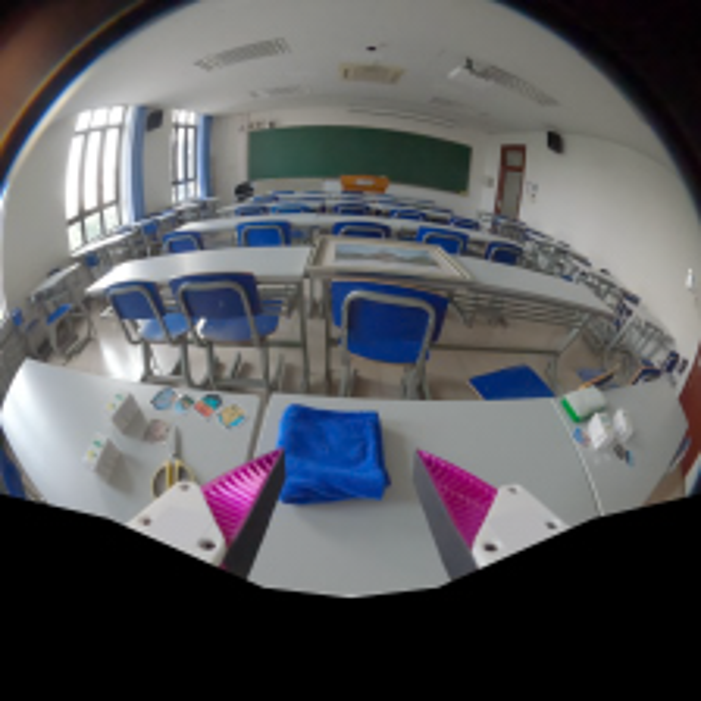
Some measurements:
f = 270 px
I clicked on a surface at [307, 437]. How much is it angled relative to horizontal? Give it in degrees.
Roughly 15°
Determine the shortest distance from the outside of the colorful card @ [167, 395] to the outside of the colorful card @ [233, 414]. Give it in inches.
Roughly 4 inches
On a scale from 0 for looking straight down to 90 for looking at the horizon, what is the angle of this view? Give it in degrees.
Roughly 53°
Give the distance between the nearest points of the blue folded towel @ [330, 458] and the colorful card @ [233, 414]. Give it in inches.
Roughly 3 inches
